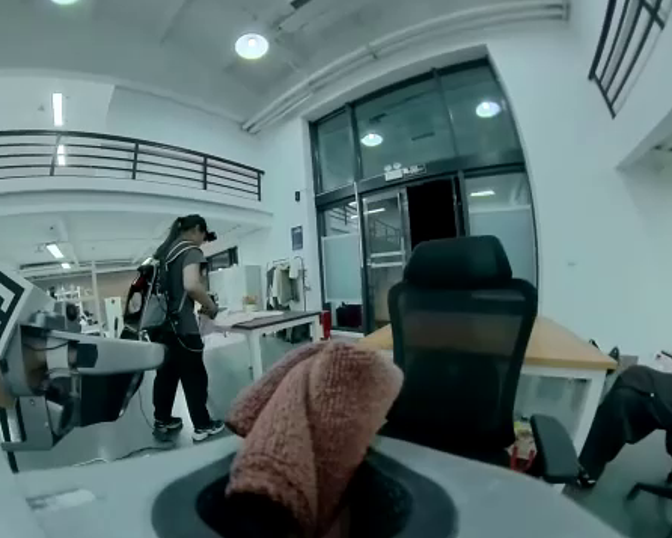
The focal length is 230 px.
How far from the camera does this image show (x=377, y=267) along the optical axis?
12.463 ft

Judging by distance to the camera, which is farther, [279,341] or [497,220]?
[279,341]

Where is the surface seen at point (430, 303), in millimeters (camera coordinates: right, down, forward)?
(337, 115, 788)

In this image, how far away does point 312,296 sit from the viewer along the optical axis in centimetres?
406.5

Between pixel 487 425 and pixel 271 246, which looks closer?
pixel 487 425

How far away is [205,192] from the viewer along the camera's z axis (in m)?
3.557

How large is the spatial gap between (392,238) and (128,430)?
13.043ft

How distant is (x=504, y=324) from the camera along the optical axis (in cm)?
63.5

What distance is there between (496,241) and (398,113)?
3.942m

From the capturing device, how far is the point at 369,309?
382.4cm

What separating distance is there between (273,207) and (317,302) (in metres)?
2.162

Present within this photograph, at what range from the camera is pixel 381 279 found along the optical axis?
376.2cm

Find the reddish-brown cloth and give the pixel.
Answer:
[305,431]

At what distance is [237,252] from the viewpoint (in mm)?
5345

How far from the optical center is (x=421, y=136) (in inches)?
134.93

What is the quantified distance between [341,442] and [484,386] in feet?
2.578

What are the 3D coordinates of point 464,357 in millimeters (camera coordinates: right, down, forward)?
(431, 274, 669)

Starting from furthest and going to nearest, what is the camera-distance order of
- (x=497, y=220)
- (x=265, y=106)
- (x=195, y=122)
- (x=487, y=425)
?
(x=265, y=106) → (x=195, y=122) → (x=497, y=220) → (x=487, y=425)
